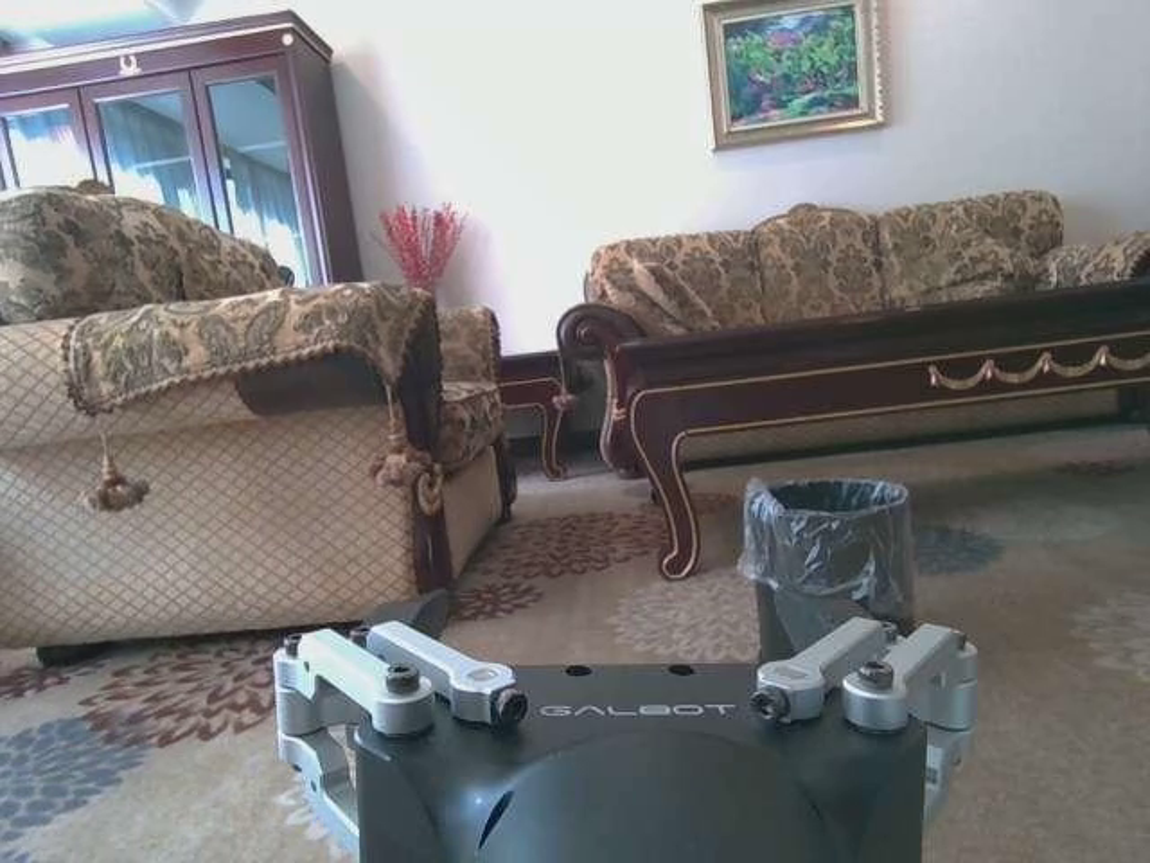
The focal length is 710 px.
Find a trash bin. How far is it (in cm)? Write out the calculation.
Location: (829, 547)
Edge pixels: (741, 571), (911, 563)
Span in the image = sqrt((911 - 741)**2 + (571 - 563)**2) = 170 px
True span ~ 22.4 cm
Depth = focal length * true span / span in the image = 710 * 22.4 / 170 = 93.6 cm
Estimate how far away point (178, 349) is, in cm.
115.4
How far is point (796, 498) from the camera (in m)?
1.11
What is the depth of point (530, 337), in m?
3.53
